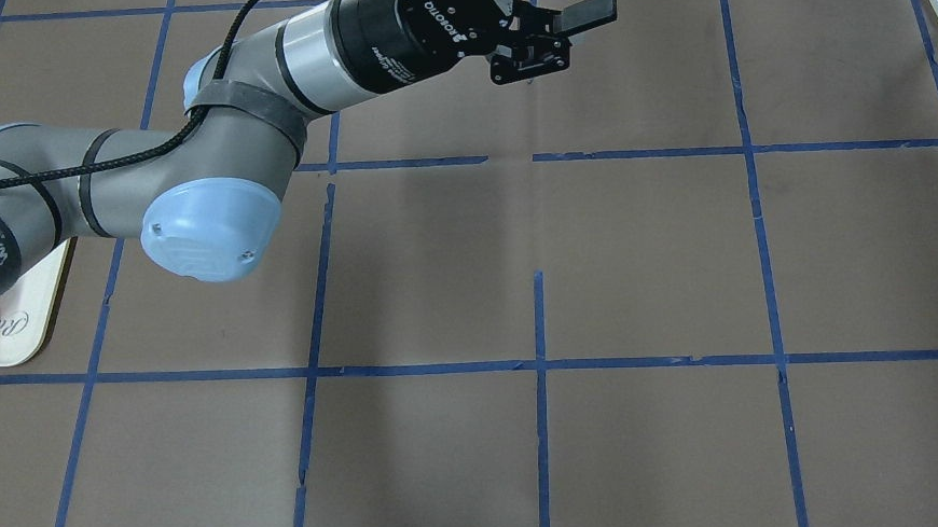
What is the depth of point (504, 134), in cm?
90.1
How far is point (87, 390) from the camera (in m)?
0.800
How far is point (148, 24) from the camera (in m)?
0.994
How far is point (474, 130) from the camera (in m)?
0.904
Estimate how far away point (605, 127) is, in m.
0.897
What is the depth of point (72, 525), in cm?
74.5
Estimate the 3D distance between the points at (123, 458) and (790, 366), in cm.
68.9
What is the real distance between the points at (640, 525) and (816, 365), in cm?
24.0
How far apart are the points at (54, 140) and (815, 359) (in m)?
0.704
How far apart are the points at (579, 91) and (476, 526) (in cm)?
49.2
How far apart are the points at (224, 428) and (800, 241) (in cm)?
64.2
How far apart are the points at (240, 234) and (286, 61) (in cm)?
12.5
